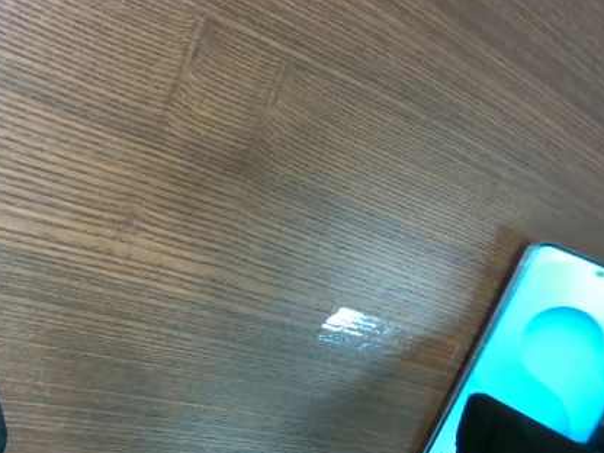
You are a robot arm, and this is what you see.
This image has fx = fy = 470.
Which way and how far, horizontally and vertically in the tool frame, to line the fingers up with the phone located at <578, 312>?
right 7.1 in; down 2.6 in

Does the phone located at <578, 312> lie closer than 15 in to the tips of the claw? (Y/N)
Y

